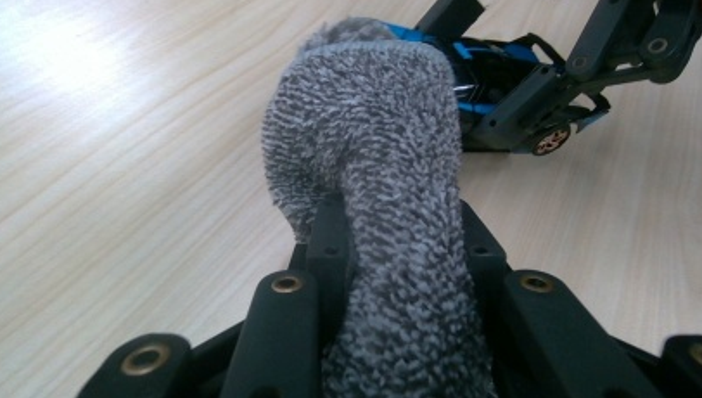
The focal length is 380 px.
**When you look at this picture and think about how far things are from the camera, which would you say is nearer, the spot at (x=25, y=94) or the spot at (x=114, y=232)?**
the spot at (x=114, y=232)

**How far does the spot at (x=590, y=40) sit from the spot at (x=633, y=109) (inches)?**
about 7.1 inches

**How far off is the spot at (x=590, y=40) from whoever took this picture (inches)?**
about 5.5 inches

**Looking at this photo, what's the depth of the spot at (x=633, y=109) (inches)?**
about 10.8 inches

